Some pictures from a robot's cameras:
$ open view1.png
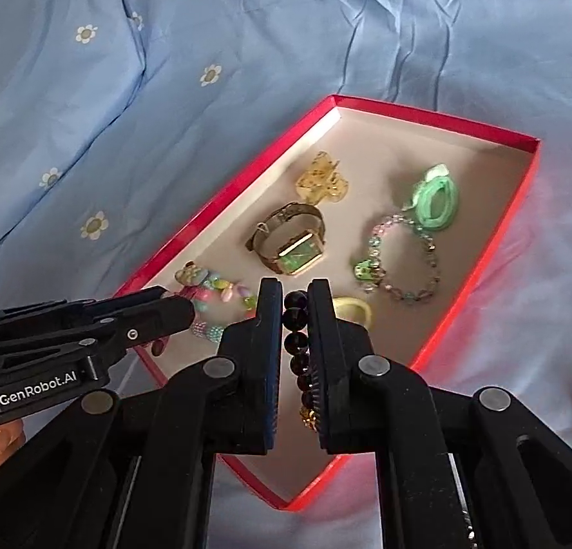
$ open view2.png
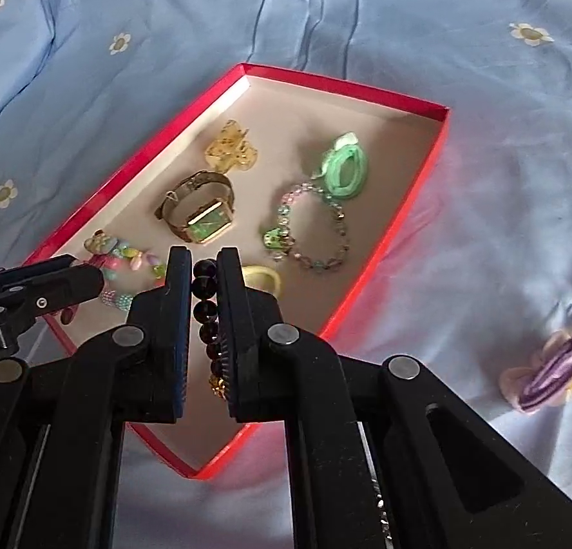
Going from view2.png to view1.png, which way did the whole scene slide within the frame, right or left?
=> right
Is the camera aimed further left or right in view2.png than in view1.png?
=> right
